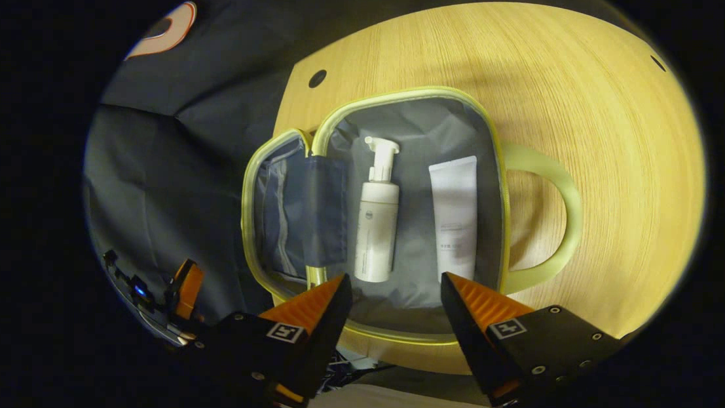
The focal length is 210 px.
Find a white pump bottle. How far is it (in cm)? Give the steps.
Location: (380, 192)
Endpoints: (359, 208), (397, 211)
Apparent size = sqrt((397 - 359)^2 + (211 - 208)^2) = 38 px
Physical size ≈ 4.3 cm
Distance = focal length * physical size / apparent size = 210 * 4.3 / 38 = 23.8 cm
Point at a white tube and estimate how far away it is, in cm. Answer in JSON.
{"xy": [450, 174], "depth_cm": 21.1}
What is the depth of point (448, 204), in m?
0.205
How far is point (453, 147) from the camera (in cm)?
21.6
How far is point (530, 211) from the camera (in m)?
0.197
